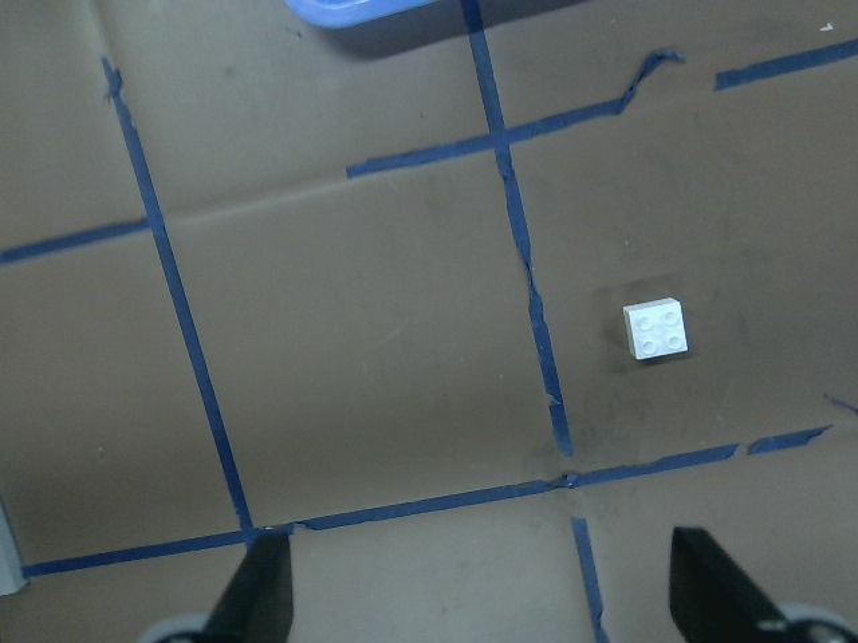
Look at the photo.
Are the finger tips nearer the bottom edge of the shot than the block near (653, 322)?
yes

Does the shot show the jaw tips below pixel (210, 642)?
no

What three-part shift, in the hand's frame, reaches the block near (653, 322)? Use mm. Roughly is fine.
right 126, then up 32, then forward 234

